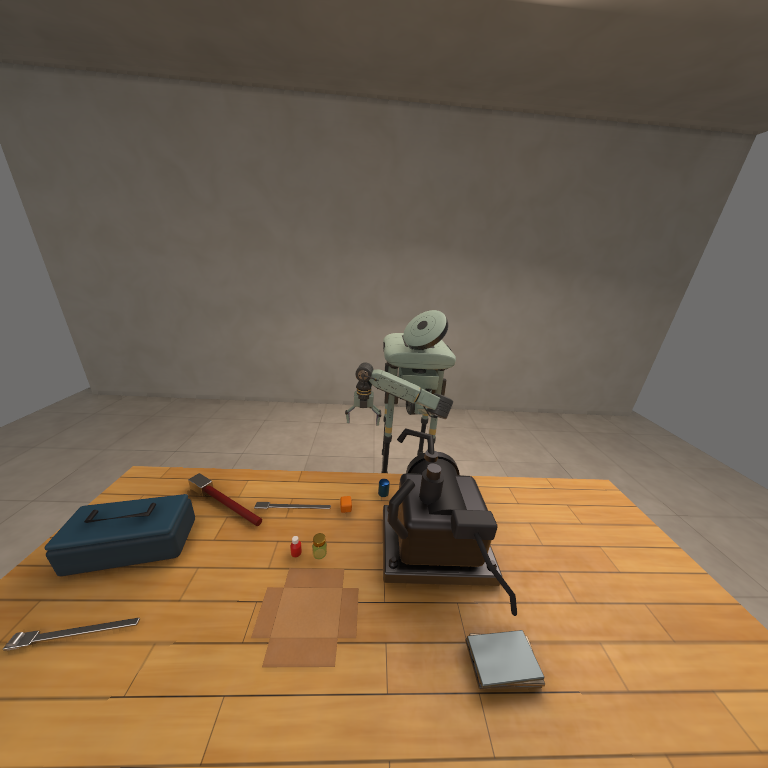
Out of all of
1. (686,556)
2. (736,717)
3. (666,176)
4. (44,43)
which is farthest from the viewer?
(666,176)

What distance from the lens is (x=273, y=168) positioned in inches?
104.98

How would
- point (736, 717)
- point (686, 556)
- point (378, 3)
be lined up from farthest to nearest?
point (378, 3)
point (686, 556)
point (736, 717)

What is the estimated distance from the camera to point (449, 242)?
116.33 inches

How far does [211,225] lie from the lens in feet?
9.29

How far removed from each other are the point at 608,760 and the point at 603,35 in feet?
10.24

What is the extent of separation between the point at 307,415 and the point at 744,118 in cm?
477.8

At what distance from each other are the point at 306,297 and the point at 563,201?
2.75 meters

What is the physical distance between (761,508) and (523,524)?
2.90m

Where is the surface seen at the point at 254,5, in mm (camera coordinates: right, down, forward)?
(-732, -2138, 1634)

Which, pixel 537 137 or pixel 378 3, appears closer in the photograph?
pixel 378 3

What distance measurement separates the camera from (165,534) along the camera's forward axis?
913 millimetres

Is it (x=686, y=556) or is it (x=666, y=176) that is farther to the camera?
(x=666, y=176)

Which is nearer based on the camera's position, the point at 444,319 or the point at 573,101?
the point at 444,319

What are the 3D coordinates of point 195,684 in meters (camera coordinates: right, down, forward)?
(-0.445, 0.709, 0.682)

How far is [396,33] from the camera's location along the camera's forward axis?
1.77m

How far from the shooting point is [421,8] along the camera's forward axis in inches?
62.25

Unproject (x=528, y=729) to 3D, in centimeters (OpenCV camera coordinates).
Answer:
(32.4, 77.5, 64.9)

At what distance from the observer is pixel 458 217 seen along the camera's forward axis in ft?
9.41

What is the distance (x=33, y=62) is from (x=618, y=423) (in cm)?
664.9

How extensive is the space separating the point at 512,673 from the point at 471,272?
3095 mm

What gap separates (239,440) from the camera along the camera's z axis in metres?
2.83

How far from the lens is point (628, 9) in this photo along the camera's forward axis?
1505 millimetres
